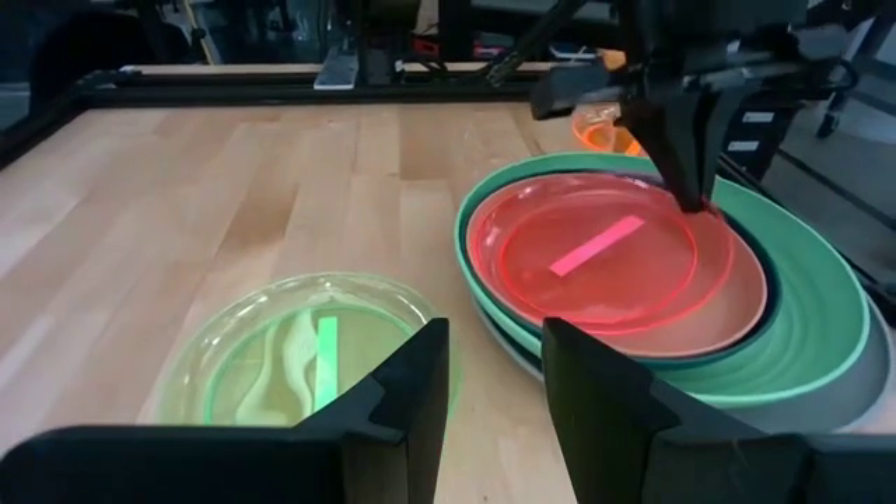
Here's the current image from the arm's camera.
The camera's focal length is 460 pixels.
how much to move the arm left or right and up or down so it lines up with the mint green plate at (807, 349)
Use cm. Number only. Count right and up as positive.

[19.4, -8.3]

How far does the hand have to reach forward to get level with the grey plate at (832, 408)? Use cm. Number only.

10.3

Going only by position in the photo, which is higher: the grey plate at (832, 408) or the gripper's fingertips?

the gripper's fingertips

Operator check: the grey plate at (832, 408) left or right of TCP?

right

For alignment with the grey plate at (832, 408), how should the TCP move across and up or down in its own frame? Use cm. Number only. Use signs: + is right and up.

[19.4, -10.3]

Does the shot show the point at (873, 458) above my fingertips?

no

